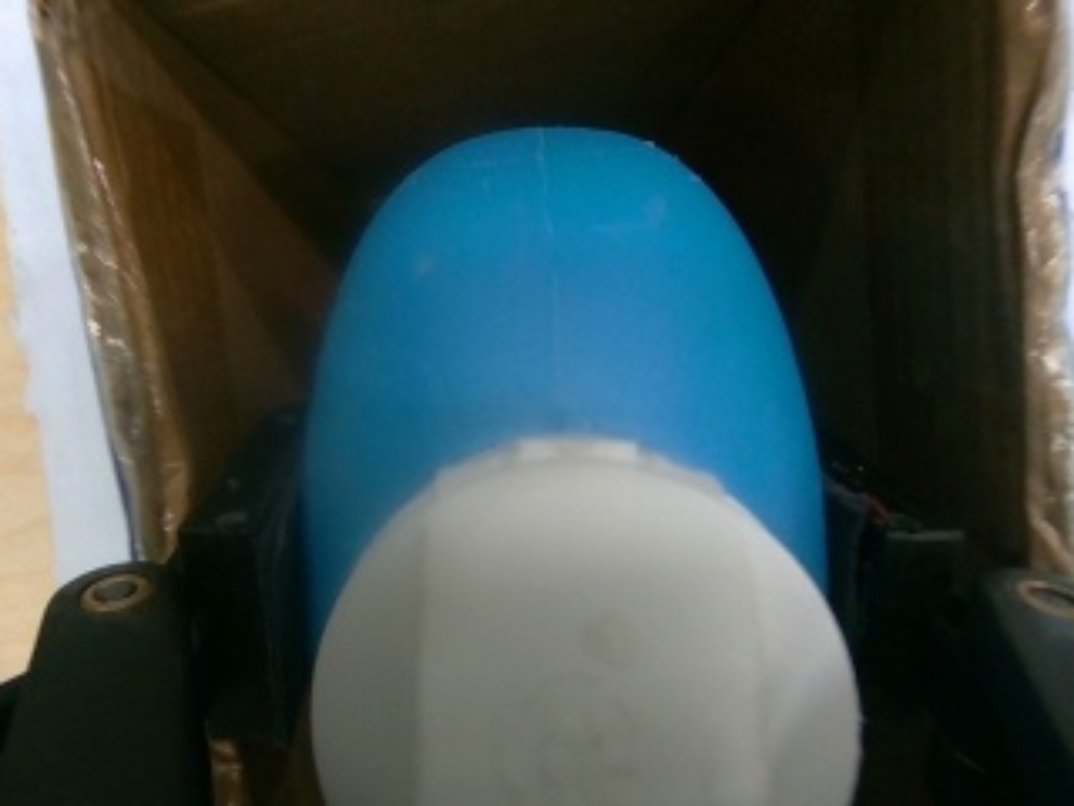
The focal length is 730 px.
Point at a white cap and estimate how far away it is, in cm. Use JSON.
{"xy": [582, 653], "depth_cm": 5.3}
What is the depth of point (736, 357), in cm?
6.7
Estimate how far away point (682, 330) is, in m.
0.07
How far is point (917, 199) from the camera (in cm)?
6.9
